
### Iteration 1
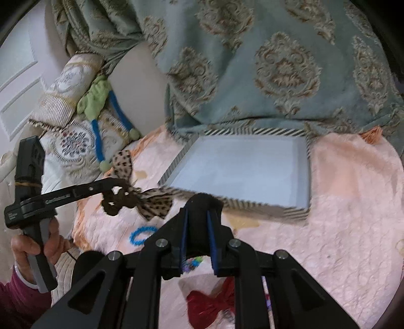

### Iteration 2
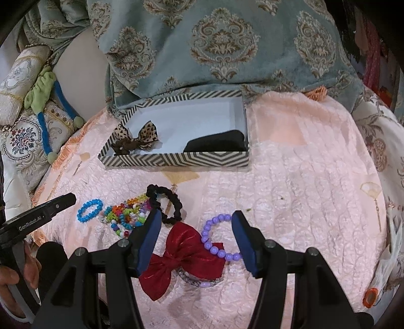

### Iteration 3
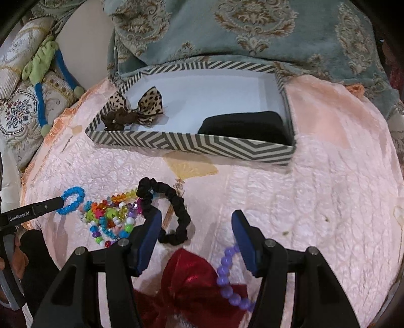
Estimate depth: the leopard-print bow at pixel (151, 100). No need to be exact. The camera is 223 mm from the leopard-print bow at pixel (151, 100).
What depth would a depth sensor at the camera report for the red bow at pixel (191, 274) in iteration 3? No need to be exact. 97 mm.
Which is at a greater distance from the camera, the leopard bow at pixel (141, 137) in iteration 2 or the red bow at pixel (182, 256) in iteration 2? It would be the leopard bow.
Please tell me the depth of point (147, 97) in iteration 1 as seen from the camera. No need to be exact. Looks like 683 mm.
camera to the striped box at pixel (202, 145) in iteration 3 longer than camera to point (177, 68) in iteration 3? No
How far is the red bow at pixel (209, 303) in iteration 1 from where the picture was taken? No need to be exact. Looks like 134 mm.
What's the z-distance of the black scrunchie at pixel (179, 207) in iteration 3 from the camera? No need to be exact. Somewhere near 135 mm.
